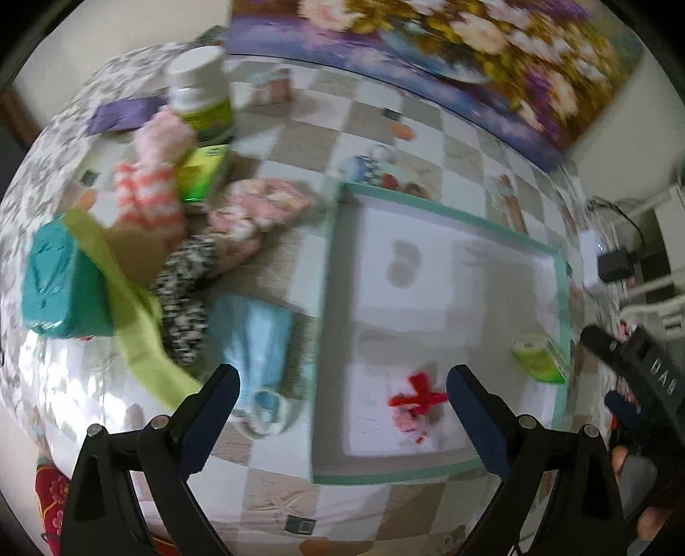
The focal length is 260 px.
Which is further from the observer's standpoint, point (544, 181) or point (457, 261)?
point (544, 181)

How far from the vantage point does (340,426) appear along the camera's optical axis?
0.19m

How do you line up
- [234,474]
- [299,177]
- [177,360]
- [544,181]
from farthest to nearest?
[544,181], [299,177], [234,474], [177,360]

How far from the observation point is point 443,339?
8.85 inches

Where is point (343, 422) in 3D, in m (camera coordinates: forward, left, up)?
(0.194, -0.002, -0.104)

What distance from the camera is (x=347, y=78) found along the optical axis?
280 mm

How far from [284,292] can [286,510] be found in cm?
19.2

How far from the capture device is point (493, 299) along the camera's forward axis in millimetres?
246

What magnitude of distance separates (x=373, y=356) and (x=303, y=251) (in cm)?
10.5

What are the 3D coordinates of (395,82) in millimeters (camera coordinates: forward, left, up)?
(290, -80, 313)

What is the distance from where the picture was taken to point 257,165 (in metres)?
0.23

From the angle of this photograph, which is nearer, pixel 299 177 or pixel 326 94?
pixel 299 177

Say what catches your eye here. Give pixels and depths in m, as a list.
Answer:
- blue face mask (257,342): 0.180 m
- bench (274,488): 0.170 m
- lime cloth (141,342): 0.147 m
- leopard-print scrunchie (184,294): 0.146 m

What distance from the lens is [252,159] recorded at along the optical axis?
0.23 m

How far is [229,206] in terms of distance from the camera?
0.646 ft

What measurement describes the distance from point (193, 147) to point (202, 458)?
24.7 cm

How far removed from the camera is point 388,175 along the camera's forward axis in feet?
0.83

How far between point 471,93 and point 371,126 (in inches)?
7.49
